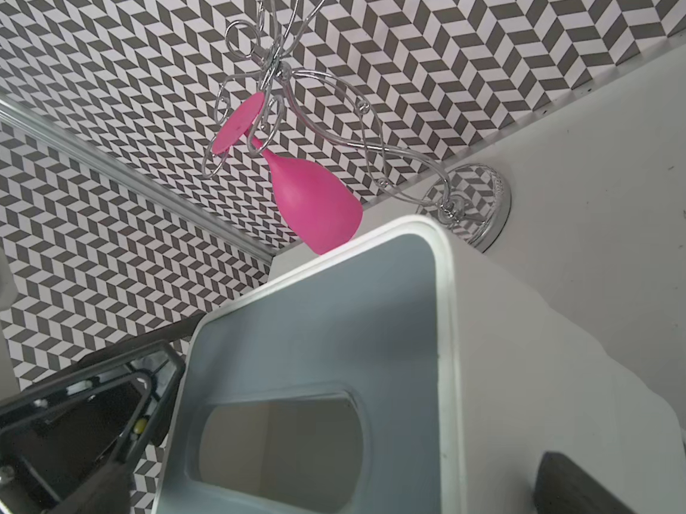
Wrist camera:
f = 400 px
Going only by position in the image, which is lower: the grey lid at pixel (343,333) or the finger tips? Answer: In the image, the finger tips appear lower than the grey lid at pixel (343,333).
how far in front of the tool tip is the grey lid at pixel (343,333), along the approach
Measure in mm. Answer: Measured along the approach axis, the fingertips are short of the grey lid at pixel (343,333) by 34 mm.
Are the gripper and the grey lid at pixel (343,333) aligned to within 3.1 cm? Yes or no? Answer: Yes
